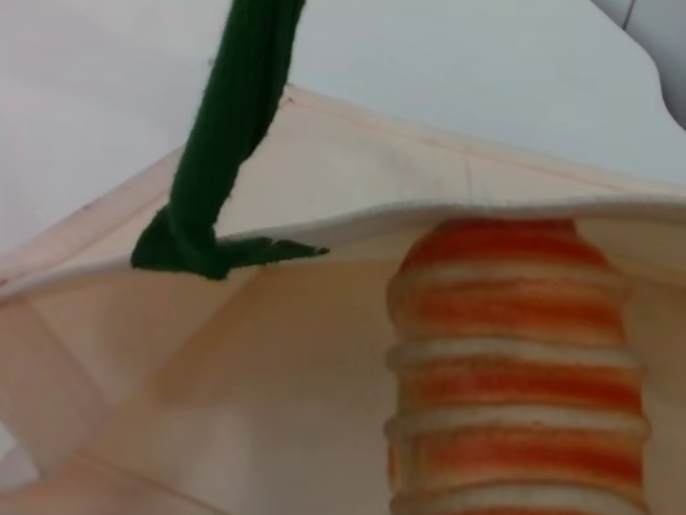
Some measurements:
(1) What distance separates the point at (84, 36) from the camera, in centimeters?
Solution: 49.6 centimeters
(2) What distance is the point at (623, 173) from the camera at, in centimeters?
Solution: 41.7 centimeters
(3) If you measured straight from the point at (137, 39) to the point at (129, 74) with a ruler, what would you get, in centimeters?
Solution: 3.3 centimeters
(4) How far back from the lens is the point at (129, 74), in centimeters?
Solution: 47.4 centimeters
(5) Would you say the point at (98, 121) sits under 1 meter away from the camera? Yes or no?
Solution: yes
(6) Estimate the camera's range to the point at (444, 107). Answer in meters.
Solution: 0.453 meters
